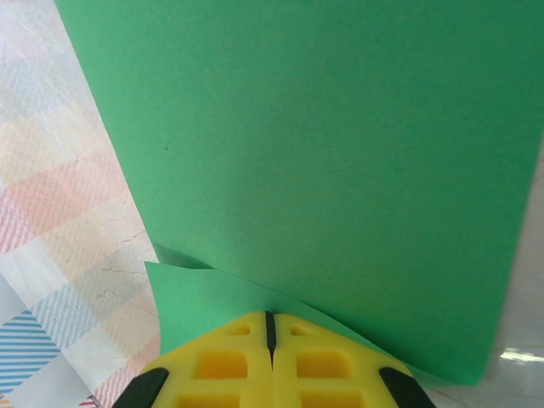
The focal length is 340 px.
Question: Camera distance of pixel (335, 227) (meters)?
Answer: 0.064 meters

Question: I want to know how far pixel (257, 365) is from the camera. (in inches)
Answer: 2.5 inches

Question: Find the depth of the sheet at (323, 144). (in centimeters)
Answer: 5.7 centimeters

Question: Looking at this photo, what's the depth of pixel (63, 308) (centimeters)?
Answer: 28.4 centimeters

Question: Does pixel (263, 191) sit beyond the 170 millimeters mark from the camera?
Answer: No

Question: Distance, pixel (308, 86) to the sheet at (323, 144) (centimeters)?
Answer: 1.0 centimeters

